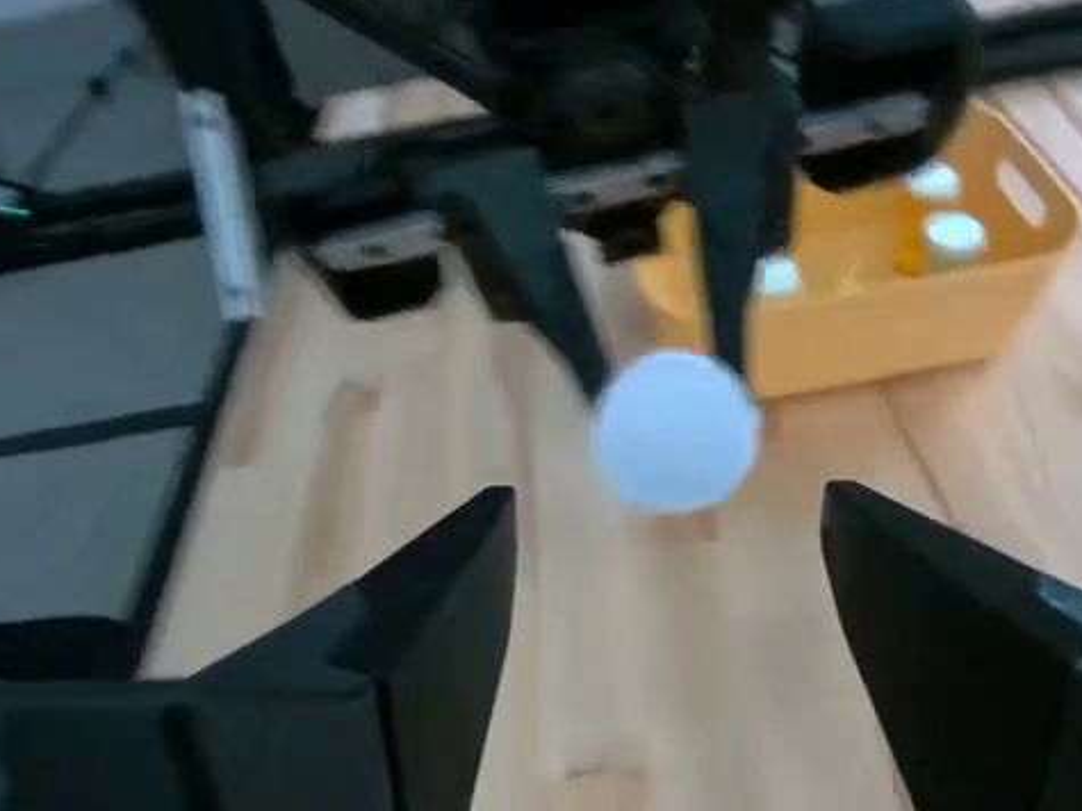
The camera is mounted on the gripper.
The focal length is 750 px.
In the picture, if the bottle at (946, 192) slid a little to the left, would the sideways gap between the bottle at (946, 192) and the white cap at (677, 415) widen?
No.
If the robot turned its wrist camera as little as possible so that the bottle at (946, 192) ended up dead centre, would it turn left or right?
Right.
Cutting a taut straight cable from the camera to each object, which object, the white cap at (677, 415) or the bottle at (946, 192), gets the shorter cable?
The white cap.
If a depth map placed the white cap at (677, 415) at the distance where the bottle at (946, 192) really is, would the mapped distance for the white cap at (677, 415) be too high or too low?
Too high.
